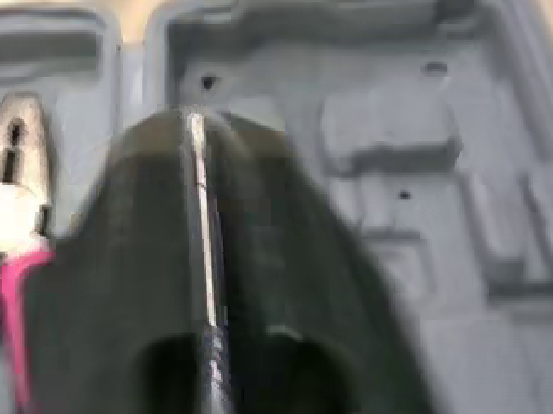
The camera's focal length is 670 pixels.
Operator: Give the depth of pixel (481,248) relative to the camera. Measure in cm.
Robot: 17.6cm
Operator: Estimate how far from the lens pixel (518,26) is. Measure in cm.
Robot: 20.4cm
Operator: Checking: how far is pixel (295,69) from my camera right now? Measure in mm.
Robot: 205mm
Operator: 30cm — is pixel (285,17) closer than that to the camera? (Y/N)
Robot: Y
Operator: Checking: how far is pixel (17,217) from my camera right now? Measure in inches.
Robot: 7.0in
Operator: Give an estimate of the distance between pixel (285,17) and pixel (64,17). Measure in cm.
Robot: 7.3cm
